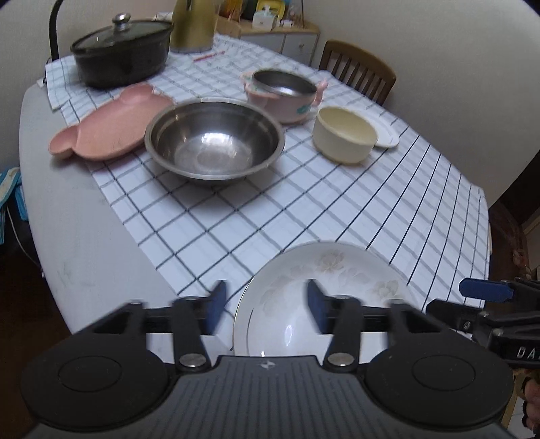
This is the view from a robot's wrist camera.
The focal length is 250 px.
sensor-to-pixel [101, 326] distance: 0.07 m
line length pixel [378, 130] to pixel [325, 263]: 0.40 m
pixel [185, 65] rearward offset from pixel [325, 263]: 0.29 m
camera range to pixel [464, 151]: 0.92 m
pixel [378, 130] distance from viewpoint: 0.51 m
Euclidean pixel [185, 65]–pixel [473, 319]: 0.74 m
